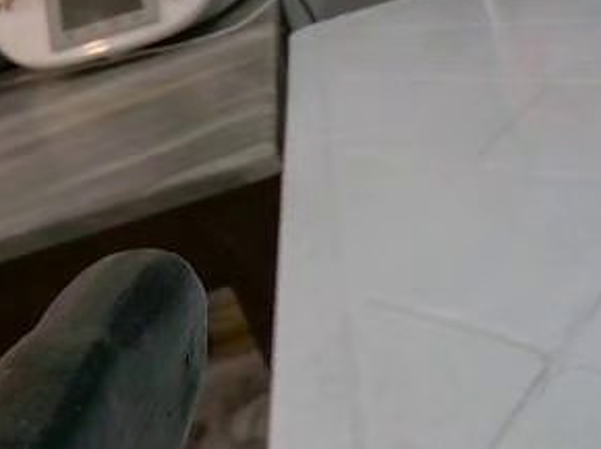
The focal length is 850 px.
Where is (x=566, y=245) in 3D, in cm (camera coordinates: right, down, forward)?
(10.2, 0.8, 31.5)

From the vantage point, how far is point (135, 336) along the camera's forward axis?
83mm

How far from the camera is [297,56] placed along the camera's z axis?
0.748m

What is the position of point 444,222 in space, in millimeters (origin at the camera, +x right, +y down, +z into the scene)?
(63, -1, 366)

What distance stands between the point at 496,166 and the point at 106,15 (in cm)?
61.0

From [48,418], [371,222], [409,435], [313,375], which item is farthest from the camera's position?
[371,222]

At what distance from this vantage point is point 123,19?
899mm

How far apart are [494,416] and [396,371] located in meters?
0.044

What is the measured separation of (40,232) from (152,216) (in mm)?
69

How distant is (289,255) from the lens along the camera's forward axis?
38.8cm

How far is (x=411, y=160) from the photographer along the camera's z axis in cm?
44.4

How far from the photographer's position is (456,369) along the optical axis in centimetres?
26.6

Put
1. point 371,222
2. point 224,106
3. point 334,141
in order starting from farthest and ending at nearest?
point 224,106
point 334,141
point 371,222

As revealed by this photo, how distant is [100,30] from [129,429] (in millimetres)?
873

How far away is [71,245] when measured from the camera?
56.1 centimetres

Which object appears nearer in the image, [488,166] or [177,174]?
[488,166]

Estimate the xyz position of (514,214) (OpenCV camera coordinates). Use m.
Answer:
(0.091, -0.005, 0.352)

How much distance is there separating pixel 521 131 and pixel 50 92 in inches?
23.66

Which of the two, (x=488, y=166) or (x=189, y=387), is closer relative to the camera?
(x=189, y=387)

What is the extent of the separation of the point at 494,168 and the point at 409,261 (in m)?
0.086

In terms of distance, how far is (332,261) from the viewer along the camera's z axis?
0.366 meters

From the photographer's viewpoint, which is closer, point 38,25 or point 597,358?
point 597,358

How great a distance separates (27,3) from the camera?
36.82 inches
